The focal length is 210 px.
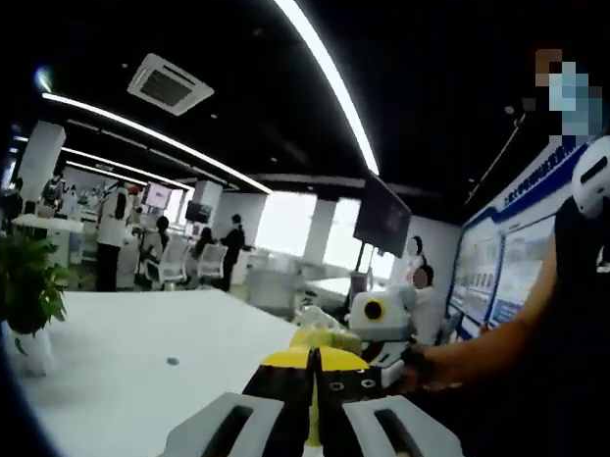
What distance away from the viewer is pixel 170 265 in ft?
7.27

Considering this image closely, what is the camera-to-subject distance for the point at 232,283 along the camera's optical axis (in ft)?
13.89

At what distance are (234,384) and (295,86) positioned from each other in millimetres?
2572

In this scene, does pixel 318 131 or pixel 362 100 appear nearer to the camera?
pixel 362 100

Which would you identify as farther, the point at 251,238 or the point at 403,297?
the point at 251,238

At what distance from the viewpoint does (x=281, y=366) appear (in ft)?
0.26

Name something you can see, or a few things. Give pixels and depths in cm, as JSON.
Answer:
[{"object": "bag", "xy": [325, 338], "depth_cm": 12.1}, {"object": "hanging screen", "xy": [381, 215], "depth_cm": 108.0}]

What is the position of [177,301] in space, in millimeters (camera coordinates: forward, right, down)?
(869, -661, 352)

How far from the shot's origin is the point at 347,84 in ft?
4.69

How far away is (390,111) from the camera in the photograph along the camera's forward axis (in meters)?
1.99

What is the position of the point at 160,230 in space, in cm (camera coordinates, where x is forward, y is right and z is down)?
(227.0, -191.4, -1.9)

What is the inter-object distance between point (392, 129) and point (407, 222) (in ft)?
5.48

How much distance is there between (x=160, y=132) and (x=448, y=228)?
6.25m

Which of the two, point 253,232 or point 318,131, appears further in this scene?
point 253,232

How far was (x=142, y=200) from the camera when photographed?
2437 millimetres

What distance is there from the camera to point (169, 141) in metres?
3.07

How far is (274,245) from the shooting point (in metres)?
5.67

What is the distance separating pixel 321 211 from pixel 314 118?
3088mm
